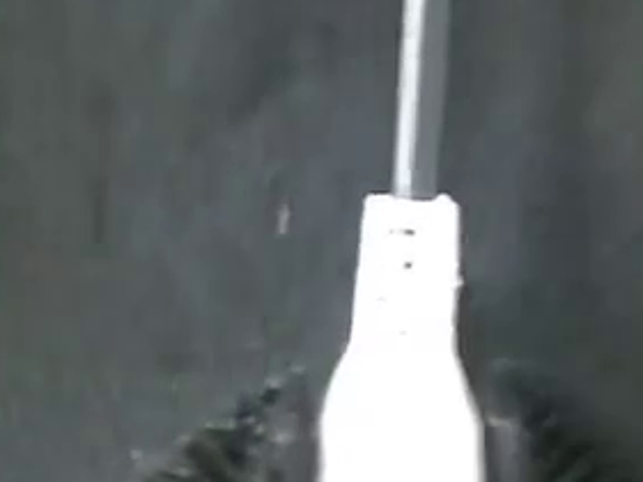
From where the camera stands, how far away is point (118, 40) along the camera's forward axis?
14.1 cm

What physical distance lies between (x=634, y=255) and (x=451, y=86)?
35mm

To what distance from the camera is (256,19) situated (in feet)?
0.453

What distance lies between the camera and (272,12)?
137 millimetres

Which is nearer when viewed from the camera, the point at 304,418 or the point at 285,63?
the point at 304,418

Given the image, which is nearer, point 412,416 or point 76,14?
point 412,416

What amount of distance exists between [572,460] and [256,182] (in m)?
0.060

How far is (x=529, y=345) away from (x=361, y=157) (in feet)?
0.120

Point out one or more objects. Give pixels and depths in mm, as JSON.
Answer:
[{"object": "white two-prong plug", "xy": [398, 448], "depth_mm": 117}]

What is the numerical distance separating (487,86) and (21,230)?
6.7cm

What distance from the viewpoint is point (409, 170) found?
0.131 metres

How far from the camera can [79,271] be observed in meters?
0.151

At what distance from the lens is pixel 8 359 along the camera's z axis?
0.157 meters

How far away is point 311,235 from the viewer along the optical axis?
146 mm

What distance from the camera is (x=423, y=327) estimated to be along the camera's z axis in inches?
4.78

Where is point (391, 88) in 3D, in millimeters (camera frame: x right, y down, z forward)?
(9, -20, 139)

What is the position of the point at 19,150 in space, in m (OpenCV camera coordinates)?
(-0.040, -0.012, 0.147)
